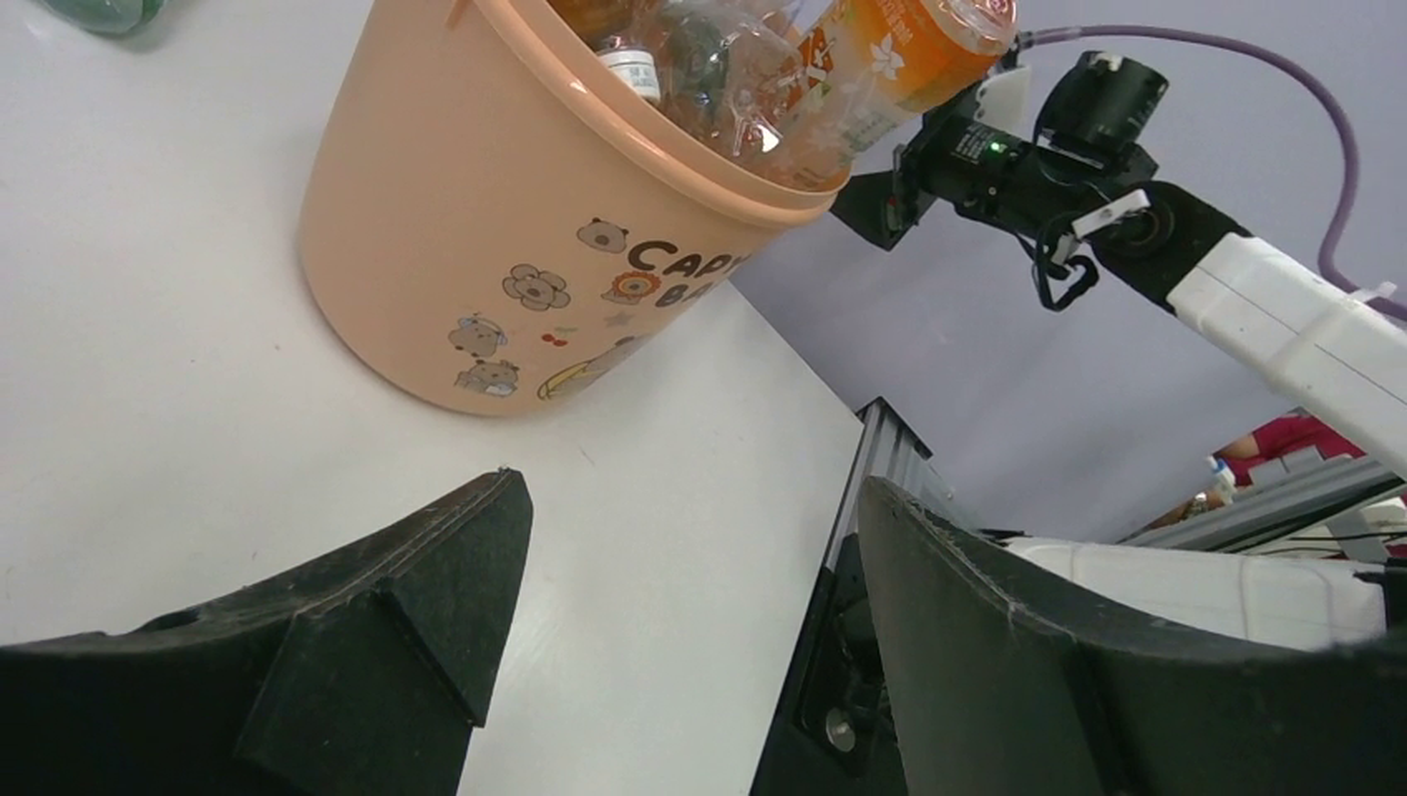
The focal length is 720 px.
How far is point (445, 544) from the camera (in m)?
0.105
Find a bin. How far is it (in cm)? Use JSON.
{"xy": [525, 223], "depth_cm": 30.0}
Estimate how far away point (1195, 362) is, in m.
0.704
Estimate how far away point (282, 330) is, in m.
0.390
